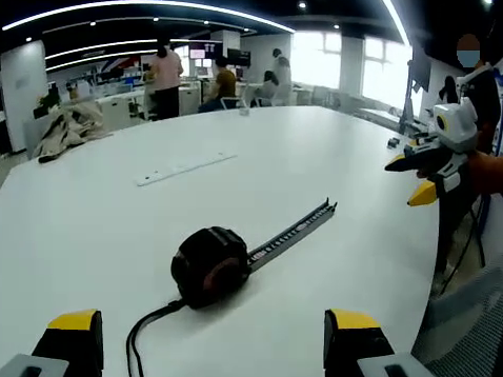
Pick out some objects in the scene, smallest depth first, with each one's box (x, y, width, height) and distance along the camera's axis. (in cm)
- white ruler: [135, 152, 102, 34], 57.4 cm
- beige cloth: [34, 101, 73, 62], 80.5 cm
- gray mesh chair: [220, 97, 23, 13], 304.6 cm
- computer monitor: [226, 48, 24, 19], 372.0 cm
- gray mesh chair: [310, 86, 20, 21], 454.3 cm

